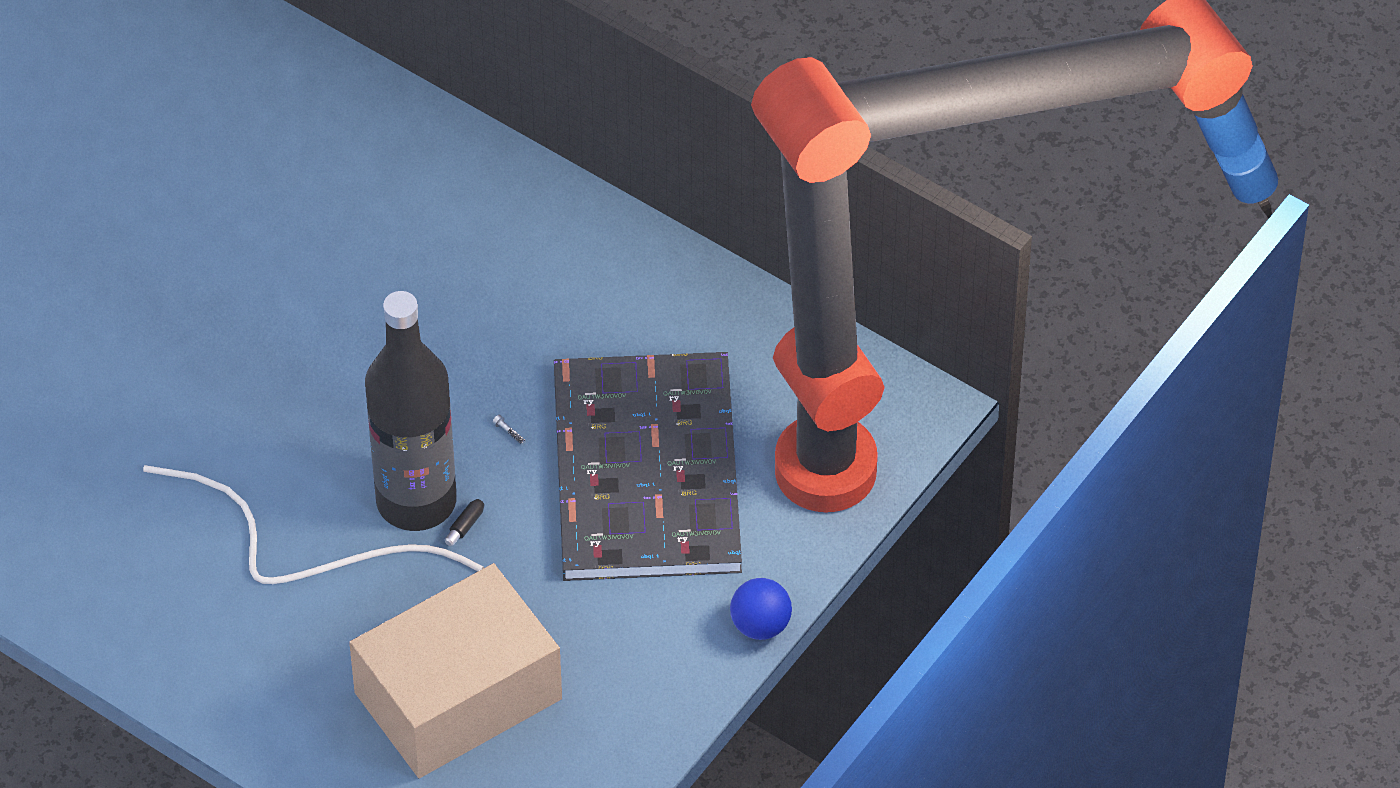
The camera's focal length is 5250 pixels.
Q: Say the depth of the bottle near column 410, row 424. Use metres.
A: ~4.77 metres
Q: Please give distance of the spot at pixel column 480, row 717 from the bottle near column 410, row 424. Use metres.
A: ~0.27 metres
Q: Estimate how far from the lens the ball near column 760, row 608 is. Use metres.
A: ~4.79 metres
